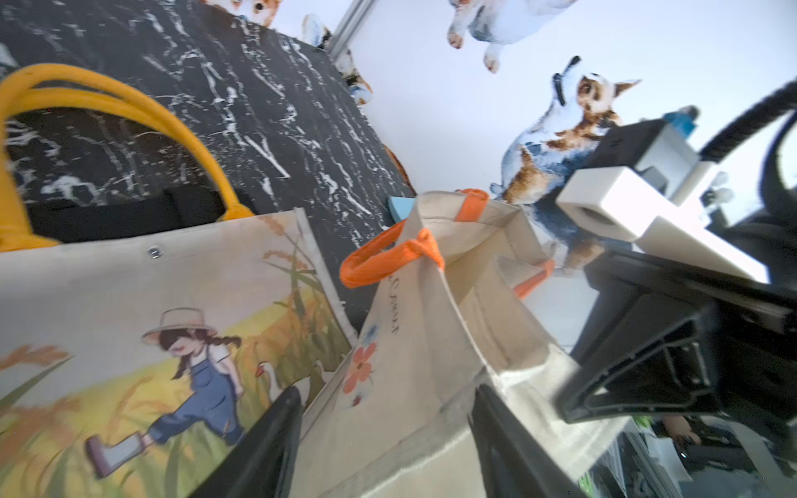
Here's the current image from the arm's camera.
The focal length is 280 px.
Question: Homework: given the wrist camera view, must the robot's hand move up or down to point directly at the yellow handle?
A: up
B: down
Answer: A: up

Question: how far is the yellow handle in front of gripper along the direction its pointing
A: 0.120 m
B: 0.553 m
C: 0.056 m
D: 0.258 m
Answer: D: 0.258 m

Question: can u tell if the bag @ (164, 330) is left or right of gripper
A: left
B: right
Answer: A: left

